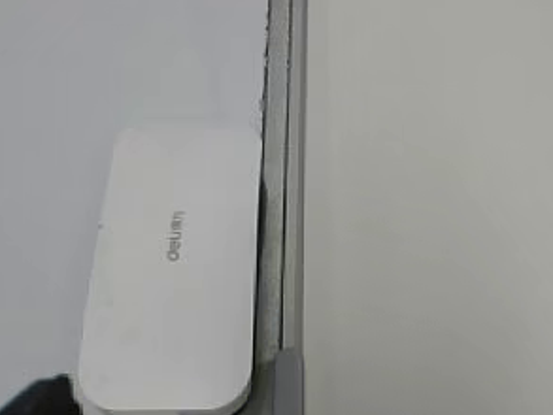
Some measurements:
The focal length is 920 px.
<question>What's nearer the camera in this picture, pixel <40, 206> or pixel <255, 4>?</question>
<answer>Going with pixel <40, 206>.</answer>
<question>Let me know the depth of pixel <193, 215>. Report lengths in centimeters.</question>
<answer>38.2 cm or so.</answer>
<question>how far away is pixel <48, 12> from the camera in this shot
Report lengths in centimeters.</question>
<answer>47.6 cm from the camera.</answer>
